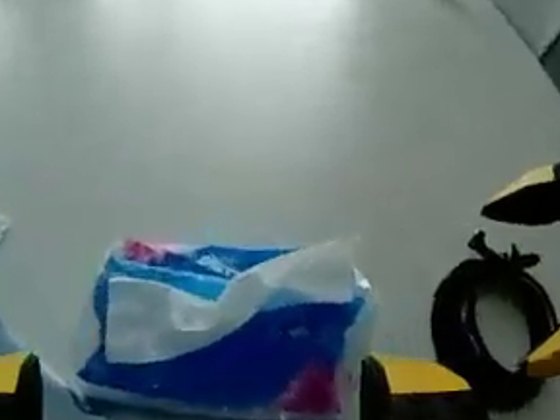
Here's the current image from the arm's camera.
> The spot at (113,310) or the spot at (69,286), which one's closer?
The spot at (113,310).
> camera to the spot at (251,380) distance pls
Approx. 0.189 m.
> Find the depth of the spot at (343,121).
Approx. 0.370 m.
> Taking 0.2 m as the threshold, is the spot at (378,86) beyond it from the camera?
Yes.
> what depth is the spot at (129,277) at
Approx. 0.183 m.
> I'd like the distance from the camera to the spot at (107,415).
Approx. 0.184 m.
